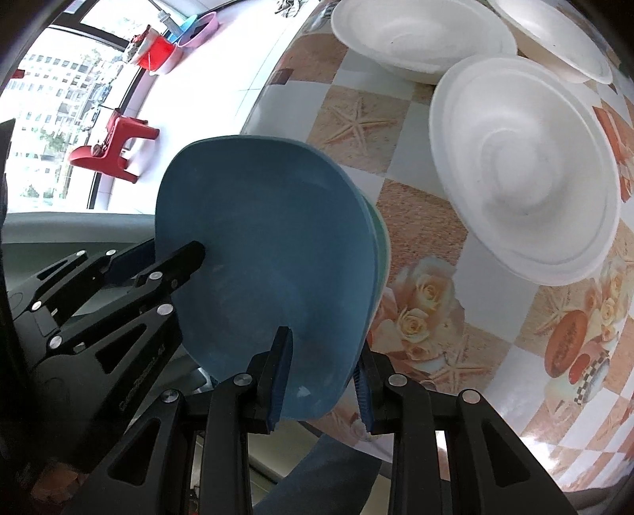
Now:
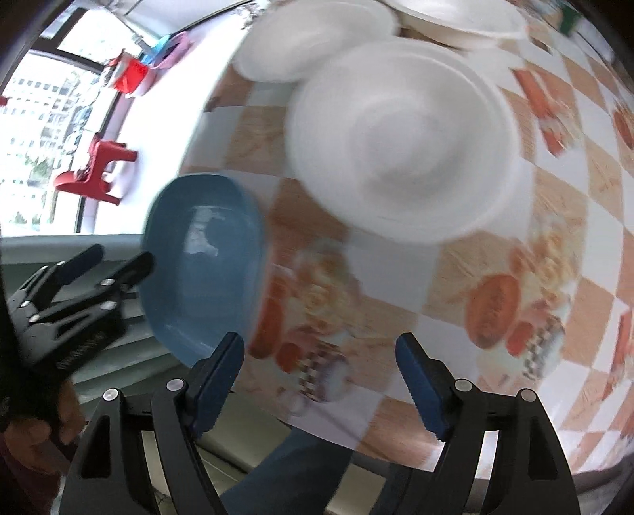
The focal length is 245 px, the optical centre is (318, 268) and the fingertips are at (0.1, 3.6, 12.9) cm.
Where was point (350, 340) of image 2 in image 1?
[443, 368]
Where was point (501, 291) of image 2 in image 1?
[574, 326]
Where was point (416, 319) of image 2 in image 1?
[508, 349]
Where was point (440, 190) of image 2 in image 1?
[547, 225]
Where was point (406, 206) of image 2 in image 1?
[515, 235]
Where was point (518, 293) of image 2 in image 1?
[586, 328]
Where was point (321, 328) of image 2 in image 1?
[415, 354]
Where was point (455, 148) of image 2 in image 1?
[560, 184]
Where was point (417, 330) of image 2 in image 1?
[505, 359]
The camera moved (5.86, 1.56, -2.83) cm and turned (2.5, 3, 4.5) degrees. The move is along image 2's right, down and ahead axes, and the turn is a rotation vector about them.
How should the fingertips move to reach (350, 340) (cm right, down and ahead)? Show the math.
Same point in image 1: (443, 368)
Lens distortion: too large to triangulate
Estimated depth ≈ 17.0 cm
Right of the camera ≈ 2.3 cm
Down from the camera ≈ 5.2 cm
From the fingertips = (right, down, depth) - fingertips = (2.3, 5.2, 17.0) - (0.1, 3.6, 12.9) = (2.2, 1.6, 4.1) cm
Between the fingers? no
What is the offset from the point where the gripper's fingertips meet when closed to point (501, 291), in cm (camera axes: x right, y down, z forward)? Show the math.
Same point in image 1: (574, 326)
Lens distortion: too large to triangulate
Estimated depth ≈ 13.4 cm
Right of the camera ≈ 12.6 cm
Down from the camera ≈ 1.6 cm
From the fingertips = (right, down, depth) - fingertips = (12.6, 1.6, 13.4) - (0.1, 3.6, 12.9) = (12.5, -2.0, 0.5) cm
Between the fingers? no
